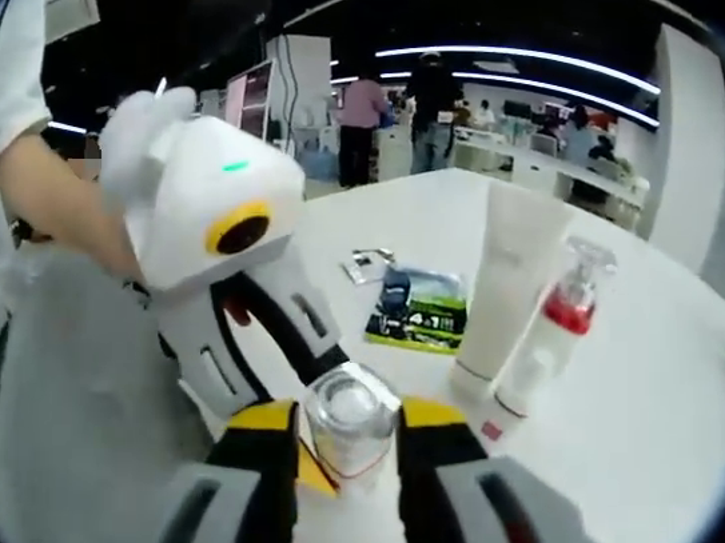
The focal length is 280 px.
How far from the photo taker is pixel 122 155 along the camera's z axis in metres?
0.060

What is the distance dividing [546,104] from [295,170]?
5156 mm

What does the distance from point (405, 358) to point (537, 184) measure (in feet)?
7.445

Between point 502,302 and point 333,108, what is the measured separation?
413.9cm

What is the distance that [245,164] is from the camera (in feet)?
0.260

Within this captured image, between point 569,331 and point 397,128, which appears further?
point 397,128

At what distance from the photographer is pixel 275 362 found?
265 mm

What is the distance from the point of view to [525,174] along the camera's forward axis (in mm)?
1926

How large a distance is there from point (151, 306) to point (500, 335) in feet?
0.712

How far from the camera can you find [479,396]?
227mm

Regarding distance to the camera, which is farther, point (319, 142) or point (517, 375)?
point (319, 142)

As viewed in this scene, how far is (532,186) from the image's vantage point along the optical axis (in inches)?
75.50

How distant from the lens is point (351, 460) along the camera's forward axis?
0.302 feet

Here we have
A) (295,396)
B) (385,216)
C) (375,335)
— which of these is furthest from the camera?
(385,216)

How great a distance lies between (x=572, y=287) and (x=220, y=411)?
0.205 metres

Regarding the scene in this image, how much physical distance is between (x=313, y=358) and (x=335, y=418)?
5.3cm

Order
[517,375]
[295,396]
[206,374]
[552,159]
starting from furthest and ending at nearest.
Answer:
[552,159]
[295,396]
[517,375]
[206,374]

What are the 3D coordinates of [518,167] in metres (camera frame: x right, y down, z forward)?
(1.307, -0.865, 1.954)

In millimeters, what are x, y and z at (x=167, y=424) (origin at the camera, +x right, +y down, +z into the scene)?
(-179, 143, 183)

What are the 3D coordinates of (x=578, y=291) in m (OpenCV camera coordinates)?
(0.135, 0.012, 0.136)

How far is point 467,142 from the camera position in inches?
91.25

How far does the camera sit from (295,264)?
0.482 ft

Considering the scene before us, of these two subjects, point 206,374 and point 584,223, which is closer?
point 206,374
